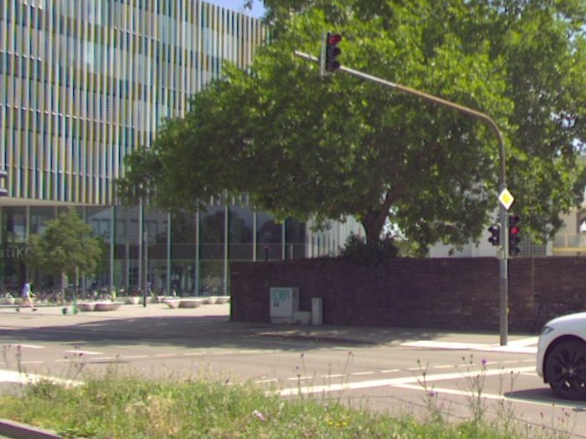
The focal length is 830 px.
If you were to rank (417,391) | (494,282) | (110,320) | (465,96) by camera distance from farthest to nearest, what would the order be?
(110,320)
(494,282)
(465,96)
(417,391)

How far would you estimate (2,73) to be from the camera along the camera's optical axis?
70.0 metres

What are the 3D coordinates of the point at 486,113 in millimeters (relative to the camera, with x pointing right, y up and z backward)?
(5718, 3052, -24083)

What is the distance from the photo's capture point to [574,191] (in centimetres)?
3321

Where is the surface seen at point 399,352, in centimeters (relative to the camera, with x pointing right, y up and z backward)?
(257, -310, -1978)

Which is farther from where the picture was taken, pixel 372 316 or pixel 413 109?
pixel 372 316

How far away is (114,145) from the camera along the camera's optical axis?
250 ft

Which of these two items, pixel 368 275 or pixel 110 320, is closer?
pixel 368 275

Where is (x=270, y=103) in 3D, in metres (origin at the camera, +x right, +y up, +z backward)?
(-0.54, 3.32, -25.14)

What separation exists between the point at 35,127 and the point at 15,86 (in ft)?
11.0

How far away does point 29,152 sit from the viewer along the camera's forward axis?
71433 millimetres

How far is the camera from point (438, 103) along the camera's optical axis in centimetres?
1996

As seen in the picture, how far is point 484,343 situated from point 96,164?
57.6 m

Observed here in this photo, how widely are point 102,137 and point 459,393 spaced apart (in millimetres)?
67889

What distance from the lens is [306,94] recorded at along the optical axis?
2509 centimetres

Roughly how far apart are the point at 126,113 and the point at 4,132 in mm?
10839

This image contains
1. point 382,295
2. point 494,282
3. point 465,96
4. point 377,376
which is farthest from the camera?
point 382,295

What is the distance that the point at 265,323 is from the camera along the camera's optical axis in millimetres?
32362

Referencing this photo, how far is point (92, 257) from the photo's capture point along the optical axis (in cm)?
5577

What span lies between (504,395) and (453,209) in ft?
60.0

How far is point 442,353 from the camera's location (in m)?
18.9

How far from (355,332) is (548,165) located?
12351 mm
